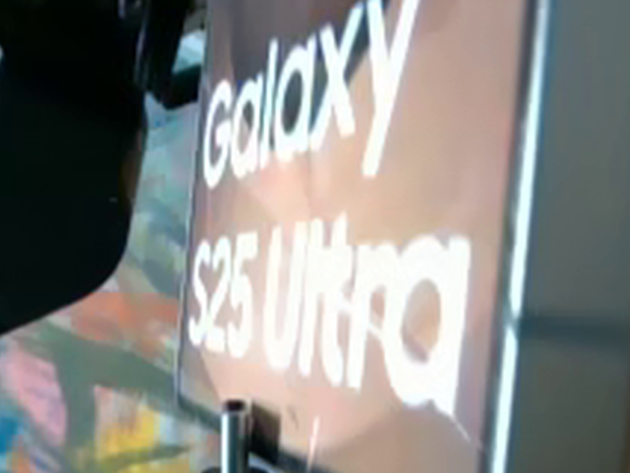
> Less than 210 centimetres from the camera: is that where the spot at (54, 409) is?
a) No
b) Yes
b)
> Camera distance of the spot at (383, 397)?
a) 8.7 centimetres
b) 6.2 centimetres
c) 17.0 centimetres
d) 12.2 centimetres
b)
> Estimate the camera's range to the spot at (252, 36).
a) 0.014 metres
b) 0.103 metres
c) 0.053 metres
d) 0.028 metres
b)
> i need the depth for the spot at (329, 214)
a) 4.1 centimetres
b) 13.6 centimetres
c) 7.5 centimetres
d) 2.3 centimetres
c)
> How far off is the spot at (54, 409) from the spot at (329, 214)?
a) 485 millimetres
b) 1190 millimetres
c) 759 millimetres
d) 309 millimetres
b)
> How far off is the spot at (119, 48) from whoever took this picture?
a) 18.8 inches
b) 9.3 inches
b)
